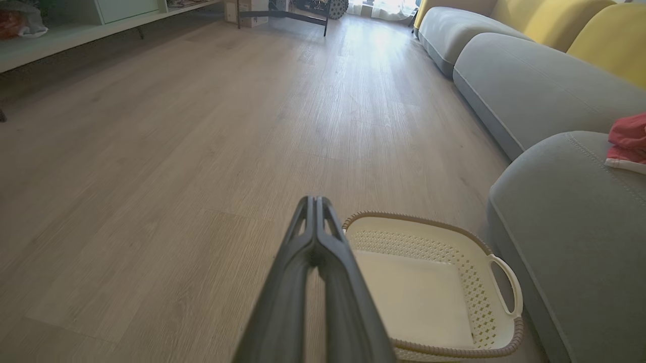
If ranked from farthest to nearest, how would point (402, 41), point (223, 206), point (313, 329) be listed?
point (402, 41) → point (223, 206) → point (313, 329)

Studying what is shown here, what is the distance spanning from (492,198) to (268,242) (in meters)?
0.581

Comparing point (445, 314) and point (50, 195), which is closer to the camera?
point (445, 314)

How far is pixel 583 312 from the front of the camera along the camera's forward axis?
36.9 cm

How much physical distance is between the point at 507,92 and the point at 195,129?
4.165ft

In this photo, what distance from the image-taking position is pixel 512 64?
1.053 meters

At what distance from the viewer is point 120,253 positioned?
517 mm

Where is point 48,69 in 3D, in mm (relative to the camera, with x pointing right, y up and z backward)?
(-1276, 490, -1079)

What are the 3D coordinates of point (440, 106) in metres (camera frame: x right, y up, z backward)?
(0.665, 0.377, -1.362)

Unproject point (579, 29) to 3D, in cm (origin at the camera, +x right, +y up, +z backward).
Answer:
(158.1, 88.3, -139.4)

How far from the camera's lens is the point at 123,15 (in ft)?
3.714

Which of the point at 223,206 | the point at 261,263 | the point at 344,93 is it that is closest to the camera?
the point at 261,263

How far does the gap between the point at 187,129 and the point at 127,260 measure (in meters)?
0.505

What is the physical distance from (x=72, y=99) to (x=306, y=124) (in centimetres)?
92.3

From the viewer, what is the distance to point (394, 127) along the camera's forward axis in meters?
1.100

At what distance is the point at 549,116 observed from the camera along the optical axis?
0.792m

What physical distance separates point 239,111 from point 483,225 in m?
0.961

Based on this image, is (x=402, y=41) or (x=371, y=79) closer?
(x=371, y=79)

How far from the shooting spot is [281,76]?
1354mm

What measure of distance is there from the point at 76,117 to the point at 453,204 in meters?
1.331

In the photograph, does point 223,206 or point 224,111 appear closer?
point 223,206

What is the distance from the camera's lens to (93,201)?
1.983 ft

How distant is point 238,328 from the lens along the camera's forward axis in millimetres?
443
